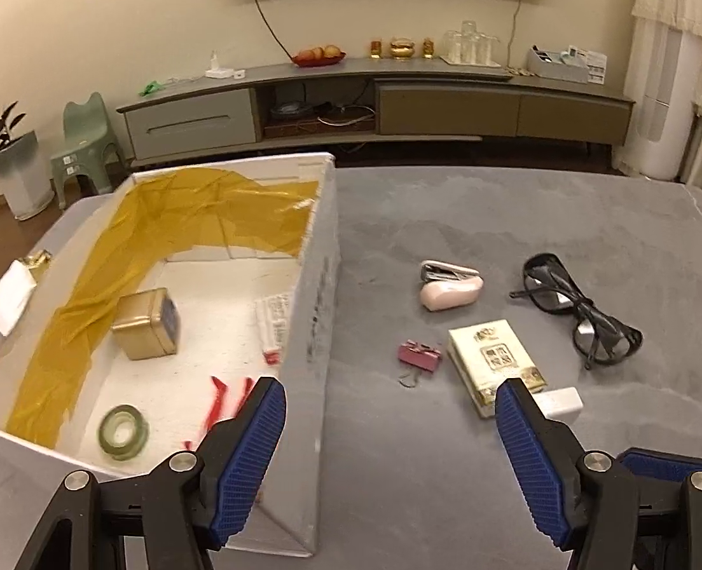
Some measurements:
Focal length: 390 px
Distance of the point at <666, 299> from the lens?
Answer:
0.34 m
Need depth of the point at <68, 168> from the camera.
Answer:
1.46 m
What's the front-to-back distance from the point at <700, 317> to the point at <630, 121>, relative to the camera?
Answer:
1.07 m
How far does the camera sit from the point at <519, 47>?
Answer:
1.49 m
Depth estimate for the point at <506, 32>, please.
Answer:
1.44 m
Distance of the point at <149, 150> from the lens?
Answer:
1.51 m
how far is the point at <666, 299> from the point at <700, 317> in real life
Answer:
0.05 m
